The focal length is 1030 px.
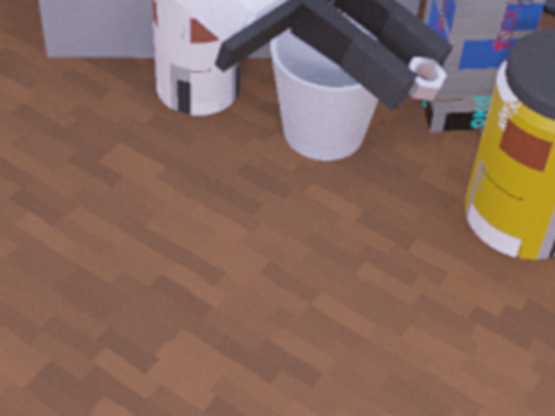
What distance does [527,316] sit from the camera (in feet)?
2.282

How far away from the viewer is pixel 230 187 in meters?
0.759

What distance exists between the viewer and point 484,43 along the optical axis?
738 millimetres

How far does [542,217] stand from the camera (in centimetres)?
68.5

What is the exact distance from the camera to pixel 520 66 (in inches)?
25.04
